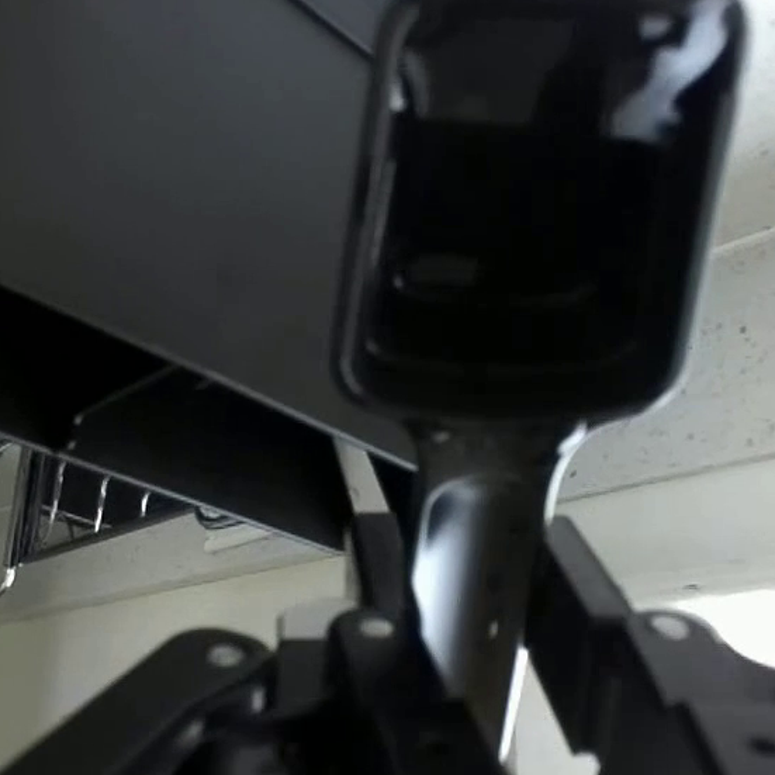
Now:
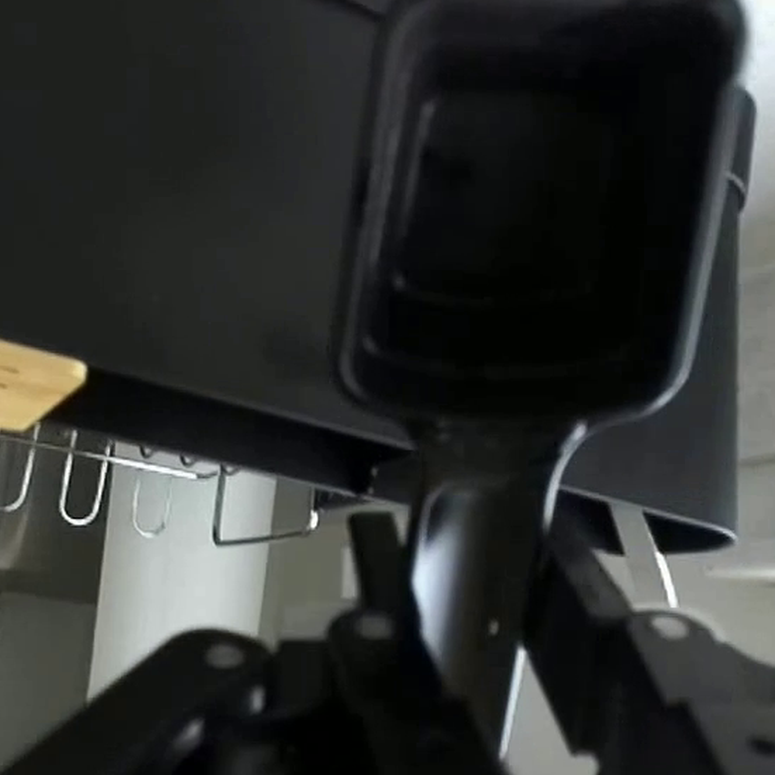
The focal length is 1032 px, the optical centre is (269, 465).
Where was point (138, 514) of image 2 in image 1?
out of view
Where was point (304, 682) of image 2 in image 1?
on the gripper
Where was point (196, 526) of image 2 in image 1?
out of view
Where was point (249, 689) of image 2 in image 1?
on the gripper
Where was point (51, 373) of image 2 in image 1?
out of view
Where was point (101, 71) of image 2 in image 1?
out of view
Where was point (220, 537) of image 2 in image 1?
out of view
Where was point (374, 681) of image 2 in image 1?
on the gripper
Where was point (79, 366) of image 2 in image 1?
out of view
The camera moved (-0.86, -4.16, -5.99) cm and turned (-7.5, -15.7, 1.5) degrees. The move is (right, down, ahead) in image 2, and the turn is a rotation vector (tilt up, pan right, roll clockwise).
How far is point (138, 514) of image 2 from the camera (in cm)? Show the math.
Same point in image 1: out of view, so can't triangulate
Estimated depth ≈ 74.3 cm
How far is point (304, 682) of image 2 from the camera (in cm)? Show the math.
Same point in image 1: it moves with the camera, so can't triangulate
Estimated depth ≈ 12.4 cm
